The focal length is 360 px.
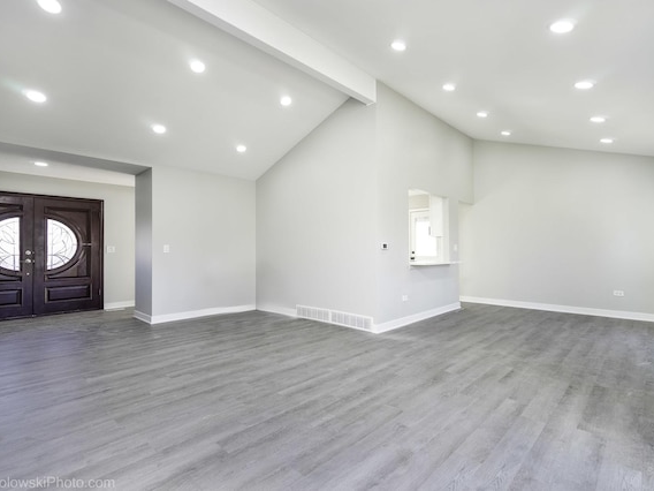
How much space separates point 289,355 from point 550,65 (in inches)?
154

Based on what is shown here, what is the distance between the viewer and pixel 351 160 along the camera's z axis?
17.4 feet

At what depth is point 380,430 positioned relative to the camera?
233 centimetres

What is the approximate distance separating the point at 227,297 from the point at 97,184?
142 inches

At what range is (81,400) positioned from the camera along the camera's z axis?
287cm

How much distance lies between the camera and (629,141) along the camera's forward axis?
5.01 m

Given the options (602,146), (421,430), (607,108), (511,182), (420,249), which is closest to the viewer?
(421,430)

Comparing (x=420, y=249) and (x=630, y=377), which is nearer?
(x=630, y=377)

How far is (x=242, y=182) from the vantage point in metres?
6.93

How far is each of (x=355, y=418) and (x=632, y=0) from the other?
329 centimetres

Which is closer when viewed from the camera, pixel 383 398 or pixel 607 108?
pixel 383 398

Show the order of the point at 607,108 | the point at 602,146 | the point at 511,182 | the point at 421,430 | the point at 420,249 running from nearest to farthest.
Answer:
the point at 421,430 < the point at 607,108 < the point at 602,146 < the point at 511,182 < the point at 420,249

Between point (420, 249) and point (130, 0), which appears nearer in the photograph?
point (130, 0)

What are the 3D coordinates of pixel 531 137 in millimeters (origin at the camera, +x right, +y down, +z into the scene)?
(3519, -1853, 6039)

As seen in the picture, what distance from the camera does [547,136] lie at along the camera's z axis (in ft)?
18.7

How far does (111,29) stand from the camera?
3476 millimetres

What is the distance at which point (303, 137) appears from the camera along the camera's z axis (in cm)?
607

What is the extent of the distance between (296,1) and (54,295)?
6.74m

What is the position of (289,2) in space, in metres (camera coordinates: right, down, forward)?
(-0.34, -2.25, 3.34)

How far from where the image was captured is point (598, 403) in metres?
2.72

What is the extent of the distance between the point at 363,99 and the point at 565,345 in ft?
13.4

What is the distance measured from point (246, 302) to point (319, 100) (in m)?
3.92

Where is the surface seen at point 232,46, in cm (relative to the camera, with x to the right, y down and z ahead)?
(-104, -219, 397)
